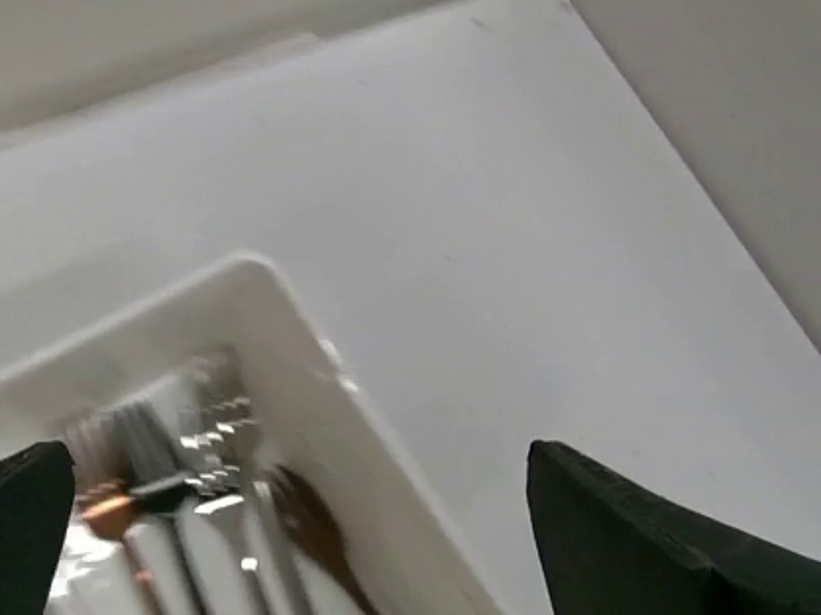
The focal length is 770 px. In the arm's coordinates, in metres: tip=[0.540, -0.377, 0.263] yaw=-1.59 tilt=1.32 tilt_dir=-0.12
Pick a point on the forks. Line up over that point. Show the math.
Forks: pixel (250, 580)
Where the gripper would land: (115, 600)
Error right in the image: about 0.063 m
Error up in the image: about 0.012 m
Image right, in the arm's axes = (cos(yaw), sin(yaw)) = (cos(-1.59), sin(-1.59)) = (-0.019, -1.000)
Image up, in the arm's axes = (-sin(yaw), cos(yaw)) = (1.000, -0.019)
Move = error right * image right + error up * image up = 0.063 * (-0.019, -1.000) + 0.012 * (1.000, -0.019) = (0.011, -0.063) m
Target = tip + move = (0.540, -0.377) + (0.011, -0.063) = (0.551, -0.440) m
Distance to move = sqrt(0.011^2 + (-0.063)^2) = 0.064 m
Lined up before moving (within 0.02 m)? 0.064 >= 0.02, so no
